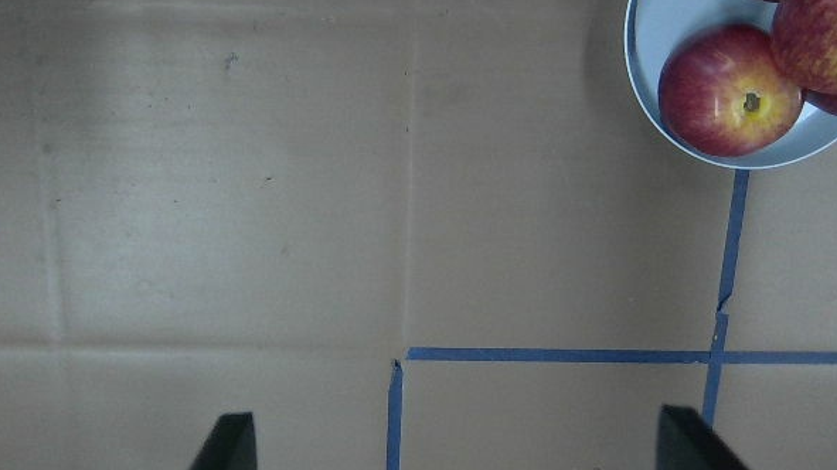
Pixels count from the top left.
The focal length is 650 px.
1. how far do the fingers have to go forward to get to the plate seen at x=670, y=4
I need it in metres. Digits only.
0.281
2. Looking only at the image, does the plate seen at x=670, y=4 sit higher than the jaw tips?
yes
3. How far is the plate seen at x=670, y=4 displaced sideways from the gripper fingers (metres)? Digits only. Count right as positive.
0.161
